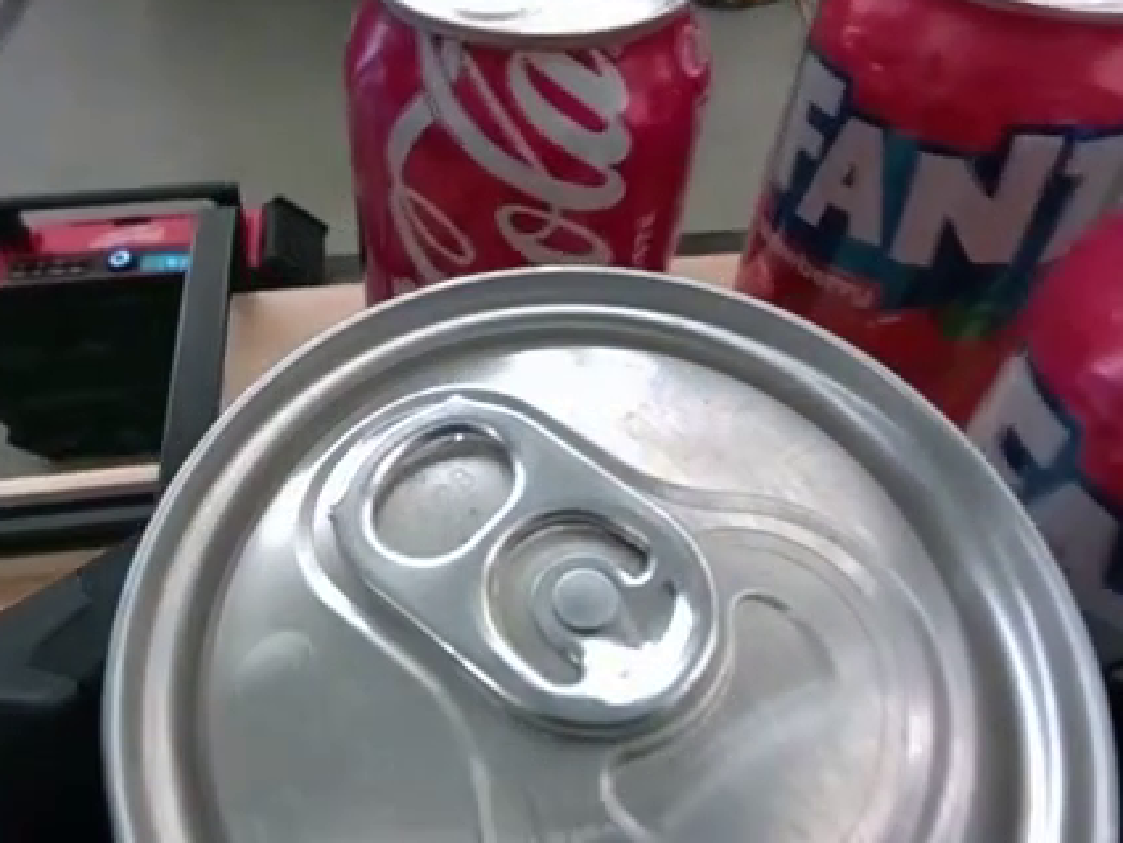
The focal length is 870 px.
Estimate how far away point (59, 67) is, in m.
2.309
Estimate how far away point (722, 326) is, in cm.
7.2
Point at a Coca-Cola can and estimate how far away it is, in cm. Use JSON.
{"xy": [532, 77], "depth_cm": 12.6}
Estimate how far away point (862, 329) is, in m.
0.177
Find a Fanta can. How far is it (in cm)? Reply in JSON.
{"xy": [981, 128], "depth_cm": 14.1}
